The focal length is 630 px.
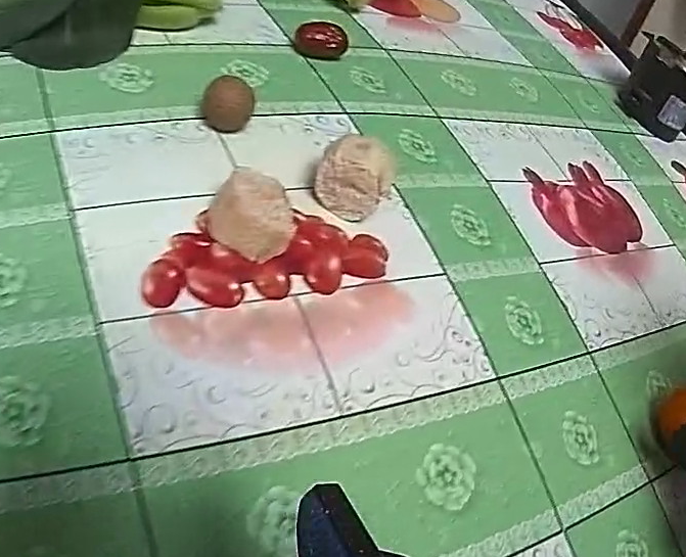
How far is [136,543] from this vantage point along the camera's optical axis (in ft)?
0.487

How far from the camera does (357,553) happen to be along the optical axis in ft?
0.309

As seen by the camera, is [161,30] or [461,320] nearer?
[461,320]

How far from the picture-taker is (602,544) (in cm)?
20.3

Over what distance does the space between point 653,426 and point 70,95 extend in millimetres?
290

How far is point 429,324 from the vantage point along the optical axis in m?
0.232

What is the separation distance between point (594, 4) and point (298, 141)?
1.712 meters

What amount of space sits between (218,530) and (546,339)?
0.156m

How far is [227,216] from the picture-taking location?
21.4 cm

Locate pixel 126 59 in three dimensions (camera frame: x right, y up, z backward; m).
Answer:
(-0.096, 0.105, -0.271)

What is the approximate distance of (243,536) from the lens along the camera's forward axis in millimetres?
161

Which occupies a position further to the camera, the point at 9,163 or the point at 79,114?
the point at 79,114

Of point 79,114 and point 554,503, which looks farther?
point 79,114

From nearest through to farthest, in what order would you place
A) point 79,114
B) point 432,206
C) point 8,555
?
point 8,555
point 79,114
point 432,206

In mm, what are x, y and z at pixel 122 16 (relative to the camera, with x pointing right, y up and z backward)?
(-98, 129, -273)

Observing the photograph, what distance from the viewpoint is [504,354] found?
9.37 inches

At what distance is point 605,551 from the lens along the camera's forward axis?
0.662 ft

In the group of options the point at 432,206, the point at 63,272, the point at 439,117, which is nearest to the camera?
the point at 63,272

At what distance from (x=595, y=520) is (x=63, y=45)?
11.72 inches

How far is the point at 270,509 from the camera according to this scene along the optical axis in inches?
6.65

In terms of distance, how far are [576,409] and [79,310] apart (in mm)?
189

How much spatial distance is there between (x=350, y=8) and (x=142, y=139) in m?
0.202

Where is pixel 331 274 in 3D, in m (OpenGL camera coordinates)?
(-0.004, 0.001, -0.229)
